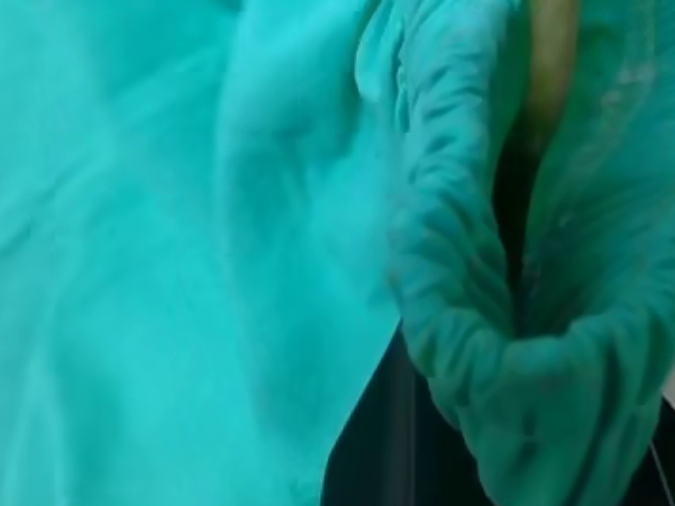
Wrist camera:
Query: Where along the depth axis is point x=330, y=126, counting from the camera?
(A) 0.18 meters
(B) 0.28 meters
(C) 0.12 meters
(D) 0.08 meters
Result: C
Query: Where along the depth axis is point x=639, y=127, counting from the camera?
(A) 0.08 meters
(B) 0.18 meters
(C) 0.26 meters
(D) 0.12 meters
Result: A
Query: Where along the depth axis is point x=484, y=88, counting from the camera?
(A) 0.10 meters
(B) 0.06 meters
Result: B
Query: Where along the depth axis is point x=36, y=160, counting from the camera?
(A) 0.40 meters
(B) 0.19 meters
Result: B
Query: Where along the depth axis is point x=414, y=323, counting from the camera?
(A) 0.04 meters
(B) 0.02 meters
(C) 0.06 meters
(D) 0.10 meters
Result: C
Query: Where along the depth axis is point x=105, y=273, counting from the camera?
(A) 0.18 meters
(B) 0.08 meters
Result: A
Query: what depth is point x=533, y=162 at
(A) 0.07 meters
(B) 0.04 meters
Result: A
